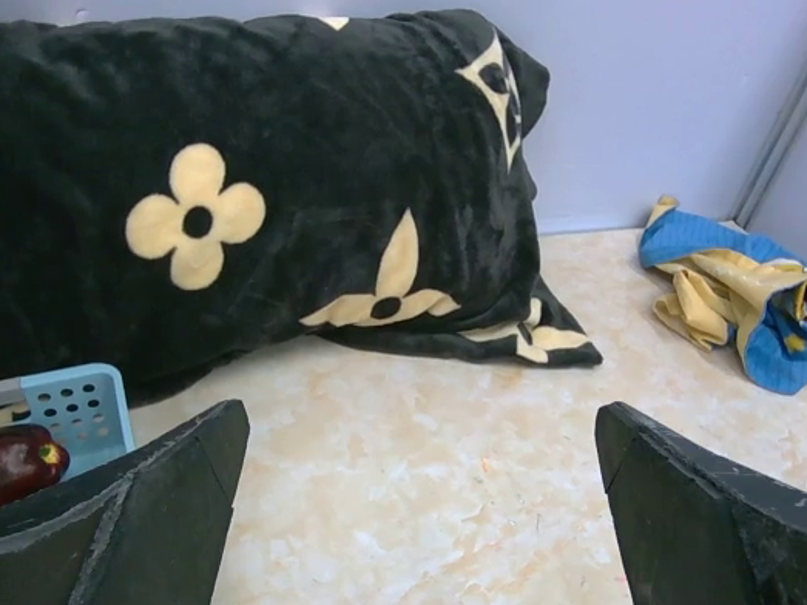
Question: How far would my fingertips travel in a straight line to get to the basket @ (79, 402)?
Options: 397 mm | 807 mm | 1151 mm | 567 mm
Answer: 397 mm

